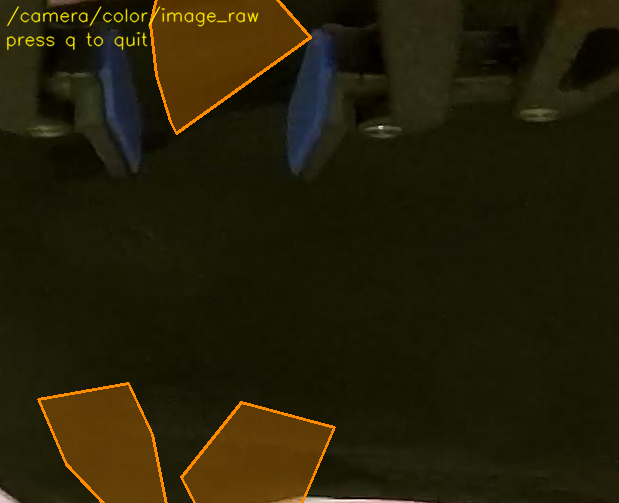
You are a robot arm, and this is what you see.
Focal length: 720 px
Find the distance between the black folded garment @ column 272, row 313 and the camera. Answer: 27.0 cm.
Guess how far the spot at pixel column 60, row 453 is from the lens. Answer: Somewhere near 33.5 cm.
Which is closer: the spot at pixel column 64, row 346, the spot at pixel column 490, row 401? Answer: The spot at pixel column 490, row 401 is in front.
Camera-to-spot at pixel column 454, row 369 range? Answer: The camera is 26.1 cm from the spot at pixel column 454, row 369.
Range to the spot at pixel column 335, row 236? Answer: Close to 25.1 cm.
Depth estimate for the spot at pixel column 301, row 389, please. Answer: About 28.2 cm from the camera.
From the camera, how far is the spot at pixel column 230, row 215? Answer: Approximately 25.7 cm.
